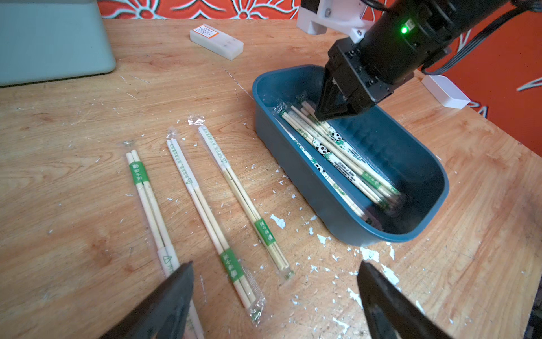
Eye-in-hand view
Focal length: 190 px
What left-right and up-down translation of the end effector aligns it with the small white block at (x=206, y=36), leaving depth alone? Report lengths in cm.
left: 13.3 and up: 13.0
The small white block at (x=206, y=36) is how far from the camera? Report lengths in cm. Number only.
37.4
